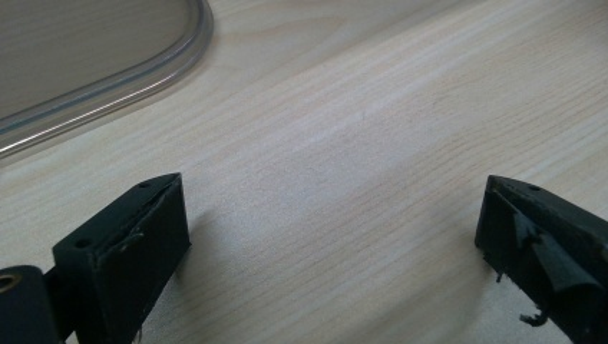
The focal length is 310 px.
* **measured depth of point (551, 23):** 0.141 metres
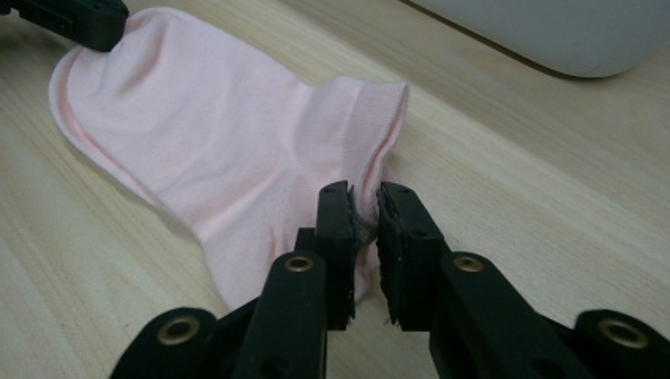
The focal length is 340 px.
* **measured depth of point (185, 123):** 0.145 metres
